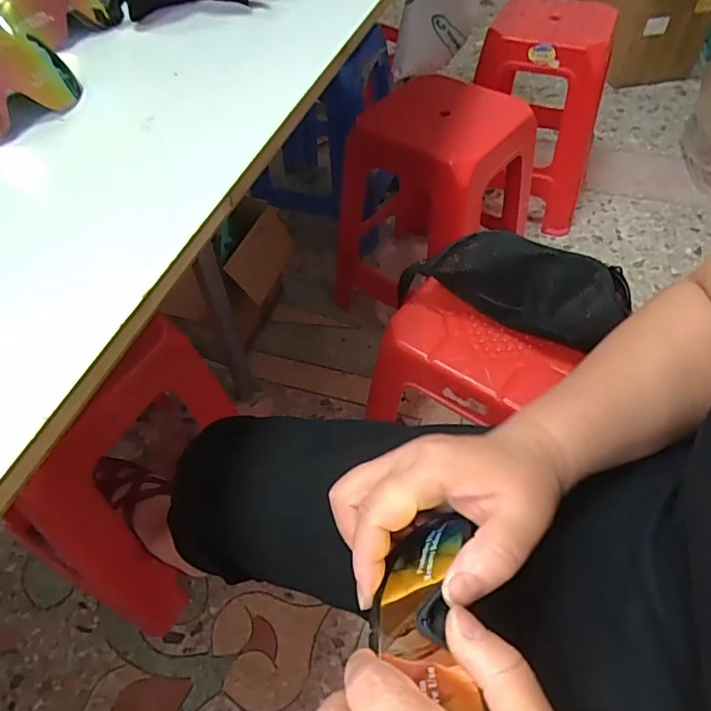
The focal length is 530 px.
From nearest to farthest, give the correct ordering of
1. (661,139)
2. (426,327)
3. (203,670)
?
(426,327) → (203,670) → (661,139)

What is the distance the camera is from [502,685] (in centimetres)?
20.2

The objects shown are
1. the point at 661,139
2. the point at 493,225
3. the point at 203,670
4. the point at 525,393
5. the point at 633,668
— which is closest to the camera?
the point at 633,668

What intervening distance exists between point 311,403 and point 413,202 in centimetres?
47.6

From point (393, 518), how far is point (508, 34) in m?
1.27

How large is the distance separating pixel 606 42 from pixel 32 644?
167.2 centimetres

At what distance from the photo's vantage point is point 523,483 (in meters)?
0.26

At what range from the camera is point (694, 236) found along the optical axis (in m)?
1.44

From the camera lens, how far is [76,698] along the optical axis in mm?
823

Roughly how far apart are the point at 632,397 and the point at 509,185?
1.00 m

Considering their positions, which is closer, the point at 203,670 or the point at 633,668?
the point at 633,668

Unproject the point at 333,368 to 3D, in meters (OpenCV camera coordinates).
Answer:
(-0.051, 0.030, 1.205)

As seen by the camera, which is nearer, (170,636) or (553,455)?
(553,455)

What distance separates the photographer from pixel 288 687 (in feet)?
2.70

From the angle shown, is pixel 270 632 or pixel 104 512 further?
pixel 270 632

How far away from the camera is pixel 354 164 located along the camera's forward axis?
1.06 m

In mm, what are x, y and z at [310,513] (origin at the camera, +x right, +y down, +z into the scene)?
(-40, 142, 475)

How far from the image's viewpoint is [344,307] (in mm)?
1361

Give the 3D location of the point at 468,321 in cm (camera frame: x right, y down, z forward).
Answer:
(15.3, -4.6, 72.0)

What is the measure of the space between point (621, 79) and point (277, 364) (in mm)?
1560

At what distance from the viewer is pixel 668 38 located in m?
1.84

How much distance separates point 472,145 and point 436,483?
796mm

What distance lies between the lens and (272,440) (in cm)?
47.9
